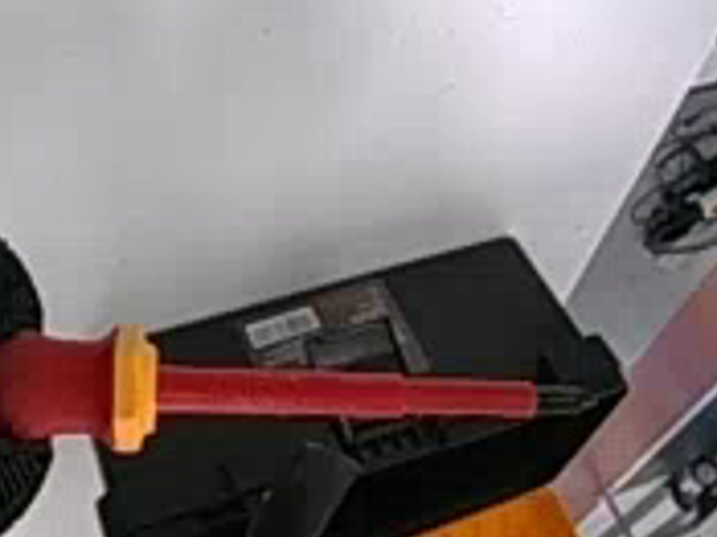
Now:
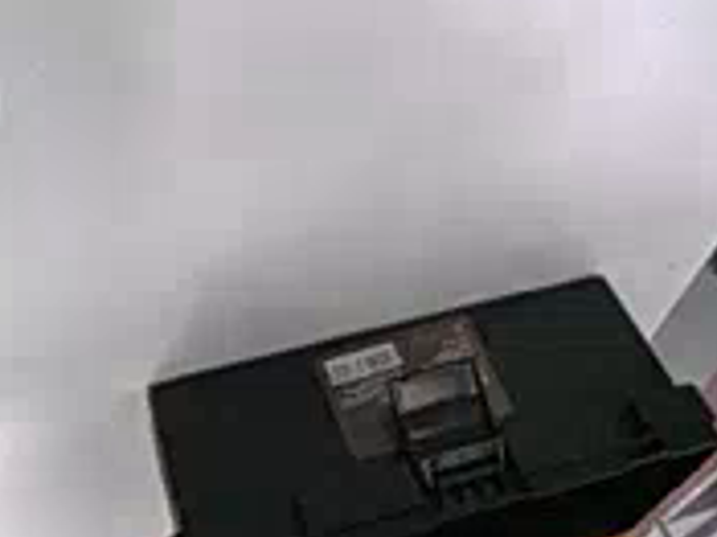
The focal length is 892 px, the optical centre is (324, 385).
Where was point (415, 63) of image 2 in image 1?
[308, 27]
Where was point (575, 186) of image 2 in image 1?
[477, 148]
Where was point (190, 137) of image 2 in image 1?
[93, 103]
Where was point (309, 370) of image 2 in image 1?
[231, 335]
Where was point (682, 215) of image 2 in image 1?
[583, 175]
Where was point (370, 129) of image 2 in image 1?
[270, 93]
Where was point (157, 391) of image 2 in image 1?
hidden
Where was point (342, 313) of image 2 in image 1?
[260, 279]
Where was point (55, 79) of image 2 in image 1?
out of view
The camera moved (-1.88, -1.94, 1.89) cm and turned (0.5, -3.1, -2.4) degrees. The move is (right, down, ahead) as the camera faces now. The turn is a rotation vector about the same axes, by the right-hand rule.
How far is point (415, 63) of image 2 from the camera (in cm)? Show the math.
Match in image 1: (308, 27)
Lens distortion: small
Without the rotation = (308, 27) rotated by (-0.5, 3.1, 2.4) degrees = (371, 36)
Shift in x = 371 - 415 = -44 px
Pixels from centre = 371 - 324 = 47 px
Depth = (focal length * move right - pixels from centre * move ahead) / shift = (892 * (-1.88) - 47 * 1.89) / (-44) = (-1676.96 - 88.83) / (-44) = -1765.79 / (-44) = 40.1 cm
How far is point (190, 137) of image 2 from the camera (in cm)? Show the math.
Match in image 1: (93, 103)
Lens distortion: small
Without the rotation = (93, 103) rotated by (-0.5, 3.1, 2.4) degrees = (156, 107)
Shift in x = 156 - 190 = -34 px
Pixels from centre = 156 - 324 = -168 px
Depth = (focal length * move right - pixels from centre * move ahead) / shift = (892 * (-1.88) - (-168) * 1.89) / (-34) = (-1676.96 - (-317.52)) / (-34) = -1359.44 / (-34) = 40.0 cm
